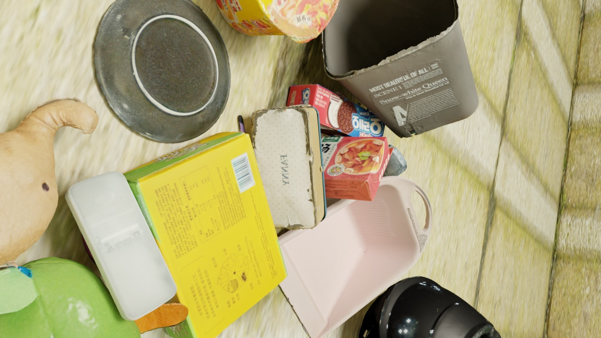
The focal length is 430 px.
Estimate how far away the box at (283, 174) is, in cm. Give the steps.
Edge pixels: (281, 107), (296, 229)
Physical size across the view ≈ 17.0 cm
Size in the image = √((296 - 281)² + (229 - 107)²) = 123 px
Distance from the camera = focal length × physical size / size in the image = 430 × 17.0 / 123 = 59.4 cm
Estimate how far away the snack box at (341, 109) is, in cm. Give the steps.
Edge pixels: (290, 86), (382, 136)
Physical size across the view ≈ 17.3 cm
Size in the image = √((382 - 290)² + (136 - 86)²) = 105 px
Distance from the camera = focal length × physical size / size in the image = 430 × 17.3 / 105 = 70.8 cm
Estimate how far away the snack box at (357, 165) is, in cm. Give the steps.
Edge pixels: (321, 151), (392, 151)
Physical size across the view ≈ 11.0 cm
Size in the image = 392 - 321 = 71 px
Distance from the camera = focal length × physical size / size in the image = 430 × 11.0 / 71 = 66.6 cm
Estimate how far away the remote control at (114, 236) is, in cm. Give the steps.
Edge pixels: (91, 177), (153, 311)
Physical size across the view ≈ 13.8 cm
Size in the image = √((153 - 91)² + (311 - 177)²) = 148 px
Distance from the camera = focal length × physical size / size in the image = 430 × 13.8 / 148 = 40.1 cm
